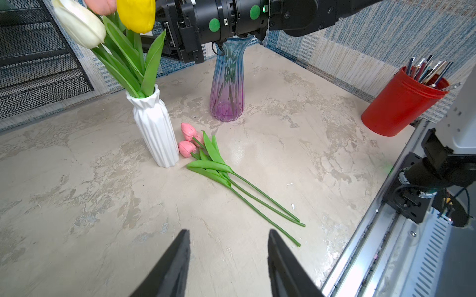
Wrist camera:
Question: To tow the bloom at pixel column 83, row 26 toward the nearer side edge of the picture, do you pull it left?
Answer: yes

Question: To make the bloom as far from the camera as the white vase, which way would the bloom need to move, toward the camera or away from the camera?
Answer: away from the camera

